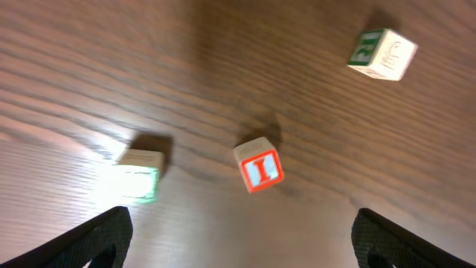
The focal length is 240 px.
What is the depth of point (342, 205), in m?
0.256
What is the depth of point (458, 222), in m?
0.300
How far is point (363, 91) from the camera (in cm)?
22.1
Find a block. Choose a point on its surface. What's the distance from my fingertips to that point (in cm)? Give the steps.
Where the fingertips would meet: at (237, 219), depth: about 9.5 cm
Block: at (382, 56), depth: about 18.1 cm
Forward = object depth - fingertip depth = 18.1 - 9.5 = 8.6 cm
Right of the fingertips: about 10.9 cm
Down from the fingertips: about -9.3 cm
Distance = sqrt(forward^2 + right^2 + down^2) = sqrt(8.6^2 + 10.9^2 + (-9.3)^2) = 16.7 cm
